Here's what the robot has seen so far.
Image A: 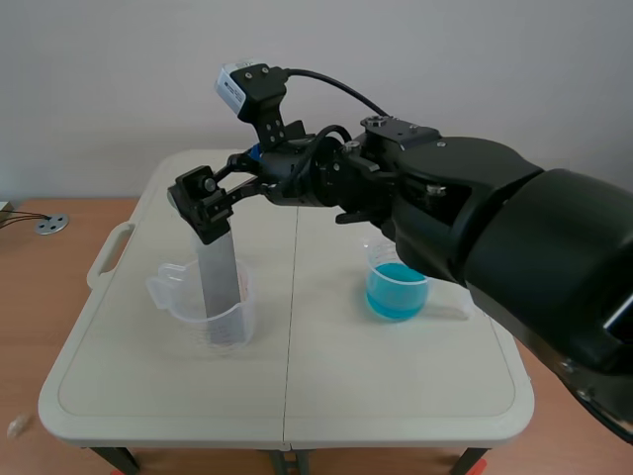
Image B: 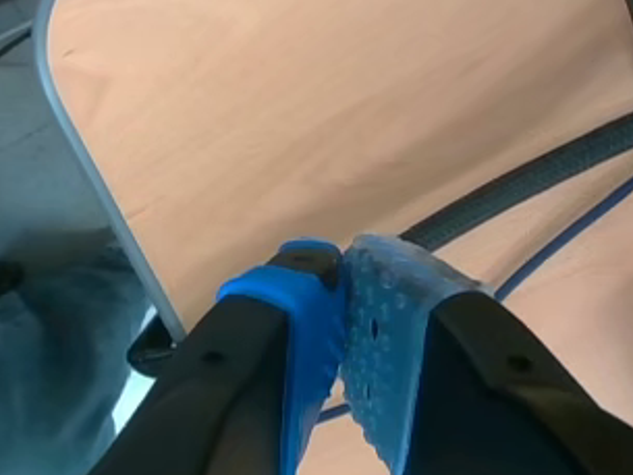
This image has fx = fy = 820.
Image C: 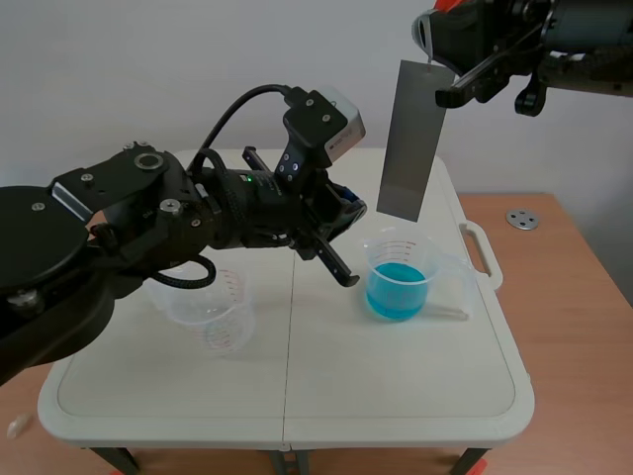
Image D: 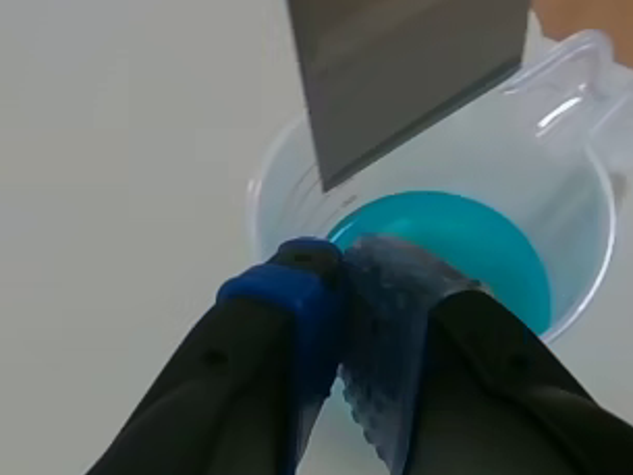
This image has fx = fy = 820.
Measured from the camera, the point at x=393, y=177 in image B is 361 mm away.
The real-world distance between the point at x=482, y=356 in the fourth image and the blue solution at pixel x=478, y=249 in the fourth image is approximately 183 mm.
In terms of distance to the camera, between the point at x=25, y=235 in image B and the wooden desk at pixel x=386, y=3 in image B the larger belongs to the point at x=25, y=235 in image B.
